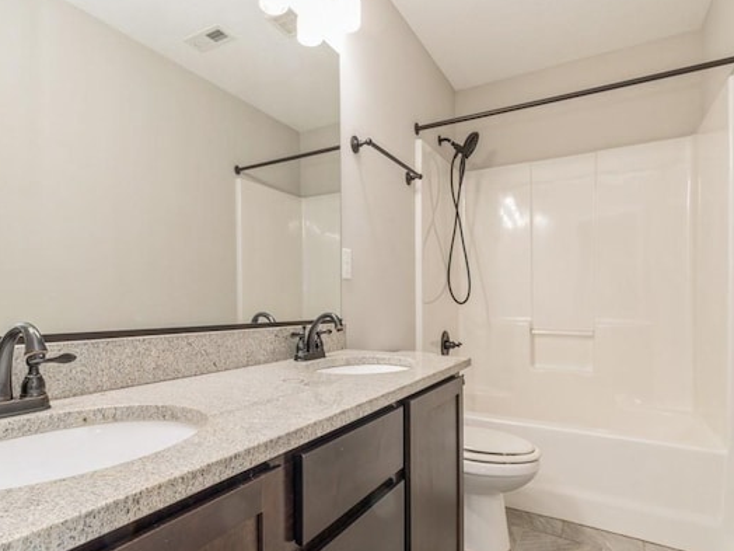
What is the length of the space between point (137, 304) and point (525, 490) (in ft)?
6.67

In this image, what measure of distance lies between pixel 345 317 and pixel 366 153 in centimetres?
72

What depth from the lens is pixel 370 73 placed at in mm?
2032

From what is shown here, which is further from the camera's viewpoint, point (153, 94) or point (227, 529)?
point (153, 94)

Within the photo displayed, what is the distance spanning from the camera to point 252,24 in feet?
4.72

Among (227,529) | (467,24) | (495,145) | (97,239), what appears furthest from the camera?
(495,145)

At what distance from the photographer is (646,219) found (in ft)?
8.47

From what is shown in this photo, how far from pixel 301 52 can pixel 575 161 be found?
187cm

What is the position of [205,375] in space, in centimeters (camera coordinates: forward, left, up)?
(116, 43, -26)

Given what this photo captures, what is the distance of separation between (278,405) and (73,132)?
0.70 meters

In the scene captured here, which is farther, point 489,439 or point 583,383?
point 583,383

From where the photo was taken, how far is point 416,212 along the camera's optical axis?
2.46 m

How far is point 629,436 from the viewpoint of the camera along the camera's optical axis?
6.72ft

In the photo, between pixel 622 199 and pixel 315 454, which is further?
pixel 622 199

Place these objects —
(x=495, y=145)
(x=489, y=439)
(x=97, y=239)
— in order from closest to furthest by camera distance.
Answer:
(x=97, y=239), (x=489, y=439), (x=495, y=145)

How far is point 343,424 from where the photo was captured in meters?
0.80

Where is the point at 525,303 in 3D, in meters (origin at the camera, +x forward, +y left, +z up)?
(2.87, -1.00, -0.18)

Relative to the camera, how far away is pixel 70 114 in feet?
3.02

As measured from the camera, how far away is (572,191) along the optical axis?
2772 mm

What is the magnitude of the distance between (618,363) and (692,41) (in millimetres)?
1810

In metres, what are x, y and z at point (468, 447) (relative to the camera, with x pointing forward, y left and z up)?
(1.84, -0.42, -0.71)

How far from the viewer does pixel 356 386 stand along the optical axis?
1.02 meters

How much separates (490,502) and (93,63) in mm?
1993
